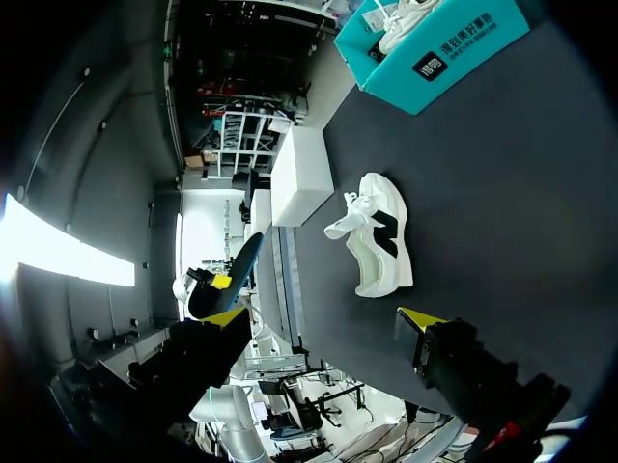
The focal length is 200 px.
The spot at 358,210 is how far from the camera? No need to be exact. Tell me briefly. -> 43 cm from the camera.
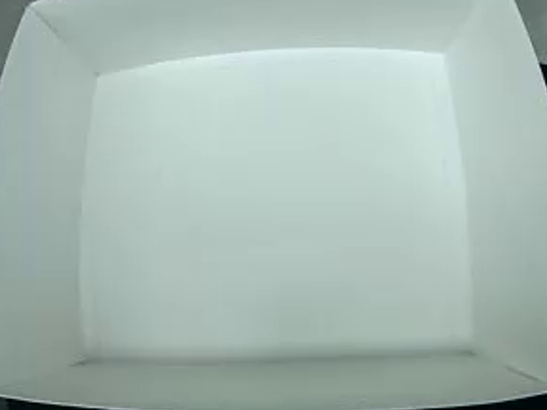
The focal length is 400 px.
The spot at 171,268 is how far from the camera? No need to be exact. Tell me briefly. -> 35 cm from the camera.
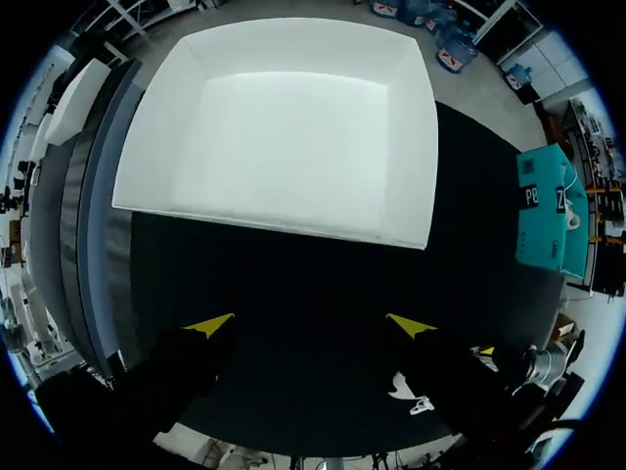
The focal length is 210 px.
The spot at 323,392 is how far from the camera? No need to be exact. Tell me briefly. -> 34 cm from the camera.
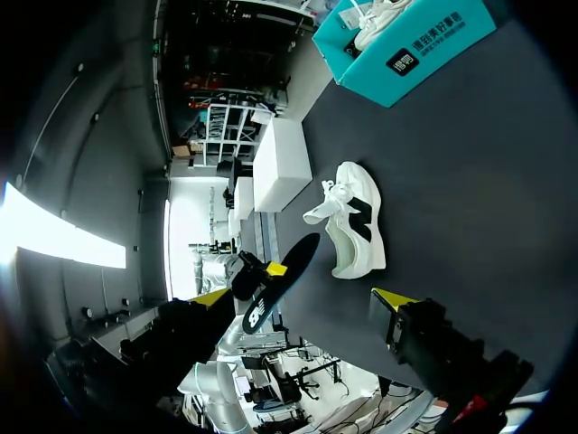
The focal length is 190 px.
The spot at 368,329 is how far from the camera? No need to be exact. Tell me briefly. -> 44 cm from the camera.
